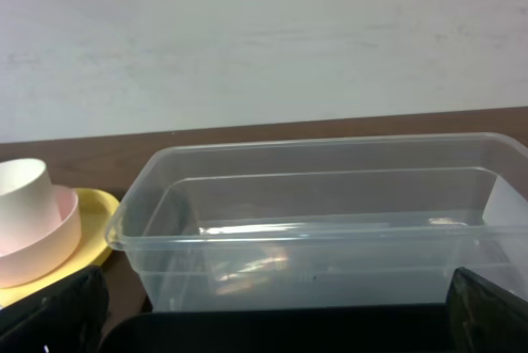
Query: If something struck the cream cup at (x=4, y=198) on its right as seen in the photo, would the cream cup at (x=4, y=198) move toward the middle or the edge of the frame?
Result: the edge
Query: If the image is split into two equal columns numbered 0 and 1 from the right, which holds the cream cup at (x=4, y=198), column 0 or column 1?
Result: column 1
